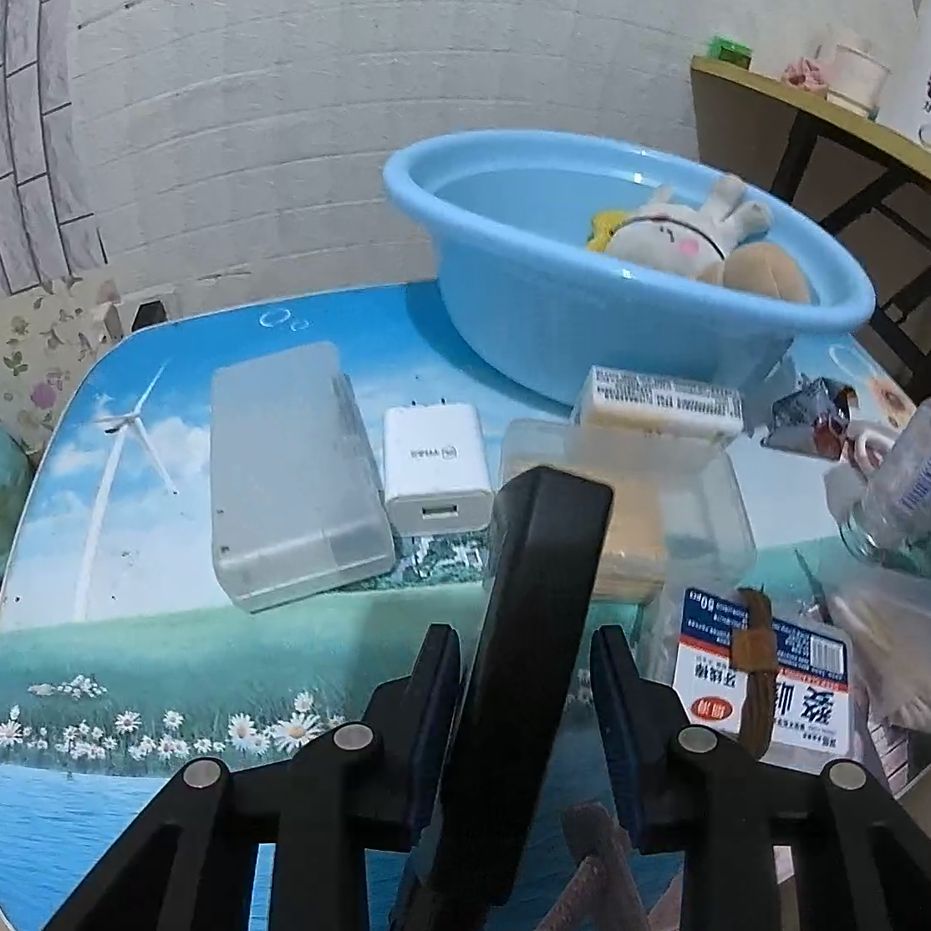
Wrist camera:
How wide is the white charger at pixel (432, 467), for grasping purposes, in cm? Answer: 3.7 cm
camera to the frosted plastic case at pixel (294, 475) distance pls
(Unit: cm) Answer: 16.4 cm
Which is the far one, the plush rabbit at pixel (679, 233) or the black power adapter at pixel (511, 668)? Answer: The plush rabbit
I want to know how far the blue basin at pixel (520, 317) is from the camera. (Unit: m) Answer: 0.197 m
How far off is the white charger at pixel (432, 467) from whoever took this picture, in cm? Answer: 17.8 cm
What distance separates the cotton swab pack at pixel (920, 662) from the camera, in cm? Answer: 14.7 cm
